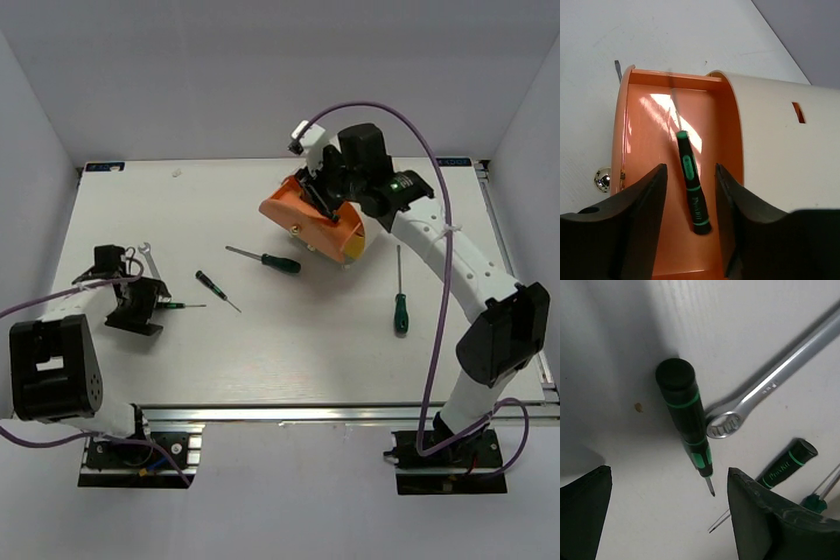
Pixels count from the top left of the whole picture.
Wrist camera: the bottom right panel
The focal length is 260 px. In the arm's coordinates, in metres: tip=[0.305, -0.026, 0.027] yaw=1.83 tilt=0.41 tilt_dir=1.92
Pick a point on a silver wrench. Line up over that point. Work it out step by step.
Silver wrench: at (789, 367)
Where the gripper would land: (658, 452)
Error right in the picture ≈ 0.077 m
Error up in the picture ≈ 0.044 m
Picture right, in the arm's axes = (cos(yaw), sin(yaw)) = (cos(1.83), sin(1.83)) = (-0.256, 0.967)
Picture up, in the arm's axes = (-sin(yaw), cos(yaw)) = (-0.967, -0.256)
Move = error right · picture right + error up · picture up = 0.077 · (-0.256, 0.967) + 0.044 · (-0.967, -0.256) = (-0.062, 0.063) m
New position = tip + move = (0.305, -0.026) + (-0.062, 0.063) = (0.243, 0.037) m
Distance to move = √((-0.062)² + 0.063²) = 0.088 m
Lined up before the move (within 0.02 m)? 0.088 ≥ 0.02, so no
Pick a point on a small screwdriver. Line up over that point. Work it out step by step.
Small screwdriver: at (686, 420)
Where the gripper would land: (658, 452)
Error right in the picture ≈ 0.011 m
Error up in the picture ≈ 0.035 m
Picture right, in the arm's axes = (cos(yaw), sin(yaw)) = (cos(1.83), sin(1.83)) = (-0.256, 0.967)
Picture up, in the arm's axes = (-sin(yaw), cos(yaw)) = (-0.967, -0.256)
Move = error right · picture right + error up · picture up = 0.011 · (-0.256, 0.967) + 0.035 · (-0.967, -0.256) = (-0.037, 0.002) m
New position = tip + move = (0.305, -0.026) + (-0.037, 0.002) = (0.268, -0.024) m
Distance to move = √((-0.037)² + 0.002²) = 0.037 m
Lined up before the move (within 0.02 m)? 0.037 ≥ 0.02, so no
